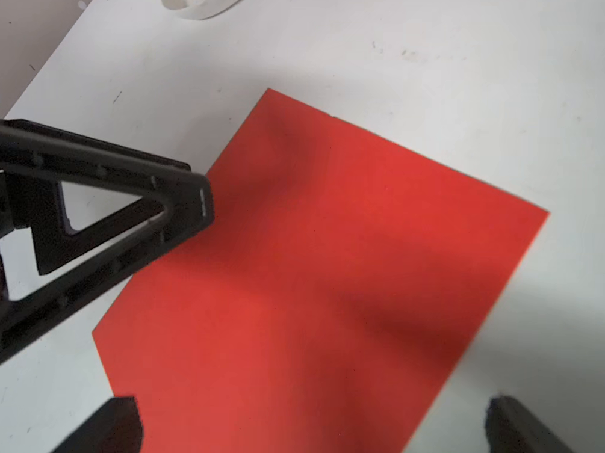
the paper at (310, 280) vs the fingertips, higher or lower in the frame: Higher.
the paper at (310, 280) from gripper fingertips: 56 millimeters.
